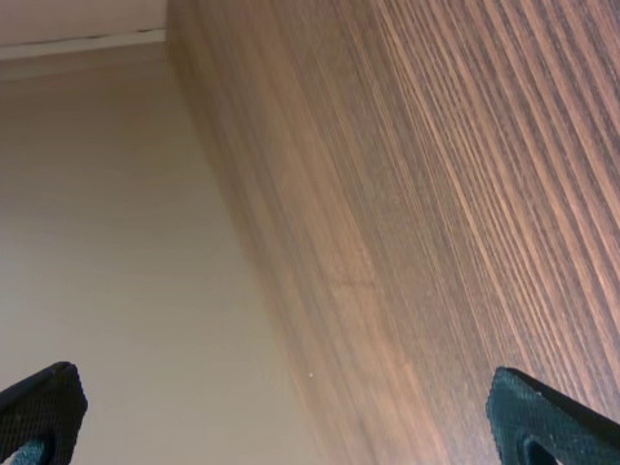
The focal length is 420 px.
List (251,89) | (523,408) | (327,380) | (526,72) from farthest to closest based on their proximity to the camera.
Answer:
(327,380), (251,89), (526,72), (523,408)

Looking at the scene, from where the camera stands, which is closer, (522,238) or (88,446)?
(522,238)

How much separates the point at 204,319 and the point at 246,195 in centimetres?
21.2

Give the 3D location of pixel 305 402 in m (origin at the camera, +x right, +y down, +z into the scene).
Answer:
(-0.008, 0.272, 0.670)

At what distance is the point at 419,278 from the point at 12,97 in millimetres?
653

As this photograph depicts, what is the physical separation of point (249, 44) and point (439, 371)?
0.35 m

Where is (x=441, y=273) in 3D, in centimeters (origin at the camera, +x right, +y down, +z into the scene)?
(8.6, 2.7, 28.3)

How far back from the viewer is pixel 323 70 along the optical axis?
323 millimetres

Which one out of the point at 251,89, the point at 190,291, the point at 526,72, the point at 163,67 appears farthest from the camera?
the point at 163,67

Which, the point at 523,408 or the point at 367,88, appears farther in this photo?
the point at 367,88

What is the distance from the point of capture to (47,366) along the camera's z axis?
561 mm

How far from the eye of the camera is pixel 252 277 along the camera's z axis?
695 millimetres

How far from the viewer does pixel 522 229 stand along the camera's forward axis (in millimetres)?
217

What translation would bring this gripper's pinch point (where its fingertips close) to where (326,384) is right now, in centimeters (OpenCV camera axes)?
(2.6, 16.6, 46.1)

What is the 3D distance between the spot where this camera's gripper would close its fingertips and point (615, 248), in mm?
161

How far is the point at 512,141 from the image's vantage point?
0.673 ft

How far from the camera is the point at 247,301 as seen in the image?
0.68m

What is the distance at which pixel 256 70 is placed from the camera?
427 mm

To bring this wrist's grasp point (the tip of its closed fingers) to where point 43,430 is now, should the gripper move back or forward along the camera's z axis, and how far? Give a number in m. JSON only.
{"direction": "back", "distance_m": 0.018}

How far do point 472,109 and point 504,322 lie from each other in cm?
12.3

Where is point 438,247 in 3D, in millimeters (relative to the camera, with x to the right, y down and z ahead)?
(82, 10, 276)

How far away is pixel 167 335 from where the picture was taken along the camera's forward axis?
627mm

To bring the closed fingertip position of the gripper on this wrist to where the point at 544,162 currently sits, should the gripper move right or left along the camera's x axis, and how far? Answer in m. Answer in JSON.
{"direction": "right", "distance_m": 0.112}

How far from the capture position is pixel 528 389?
8.3 cm

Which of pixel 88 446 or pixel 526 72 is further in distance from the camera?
pixel 88 446

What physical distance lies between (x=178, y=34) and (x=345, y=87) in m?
0.44

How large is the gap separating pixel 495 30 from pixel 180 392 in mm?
609
